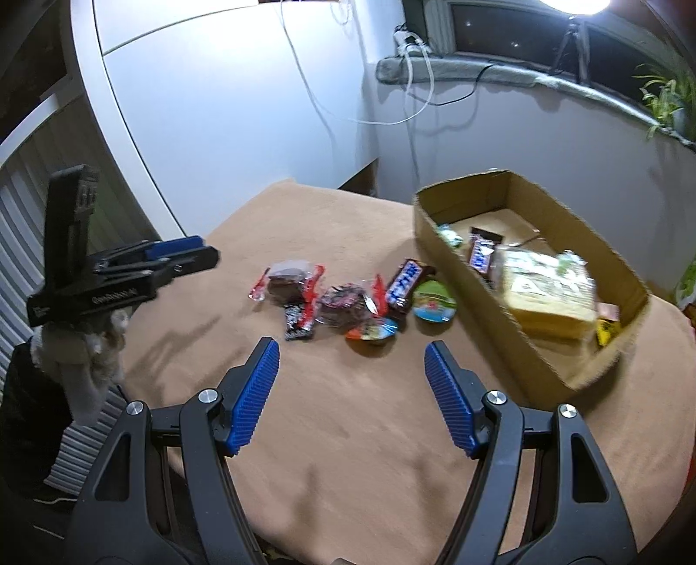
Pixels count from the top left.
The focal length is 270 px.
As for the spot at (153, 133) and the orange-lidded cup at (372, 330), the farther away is the spot at (153, 133).
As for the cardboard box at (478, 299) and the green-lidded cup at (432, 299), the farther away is the green-lidded cup.
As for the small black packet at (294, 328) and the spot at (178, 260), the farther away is the small black packet at (294, 328).
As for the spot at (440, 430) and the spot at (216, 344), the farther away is the spot at (216, 344).
